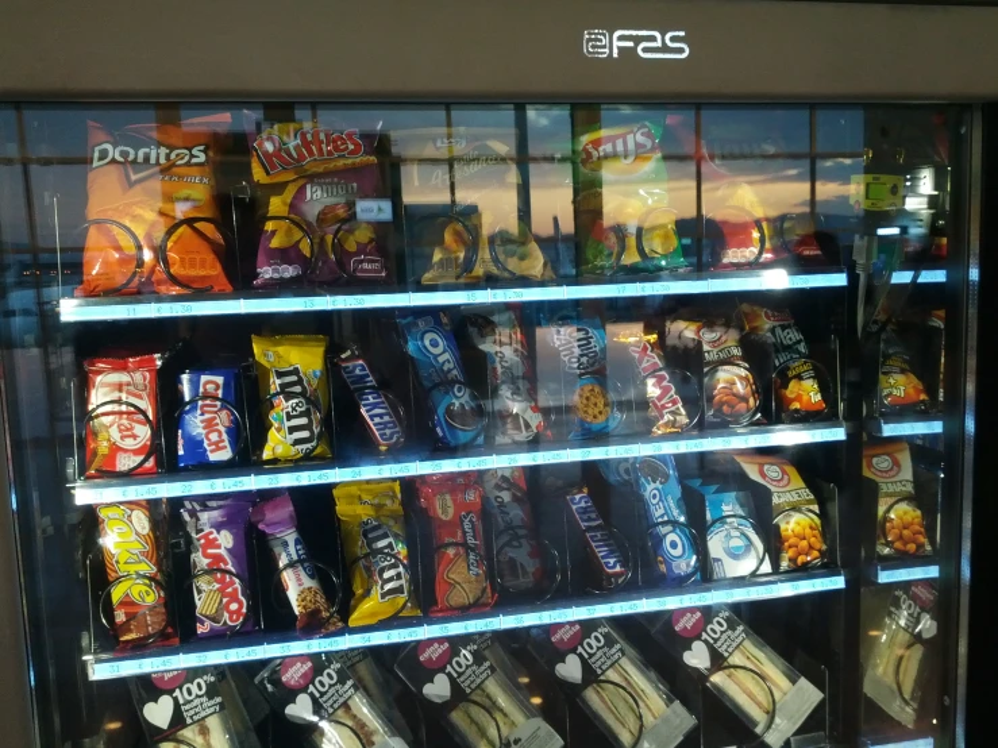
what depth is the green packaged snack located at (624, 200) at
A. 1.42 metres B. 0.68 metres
A.
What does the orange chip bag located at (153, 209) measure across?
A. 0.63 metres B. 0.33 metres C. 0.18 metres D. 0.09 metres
C.
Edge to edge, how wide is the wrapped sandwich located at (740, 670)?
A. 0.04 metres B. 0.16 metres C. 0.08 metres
C.
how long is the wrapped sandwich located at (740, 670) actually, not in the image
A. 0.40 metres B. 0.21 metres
B.
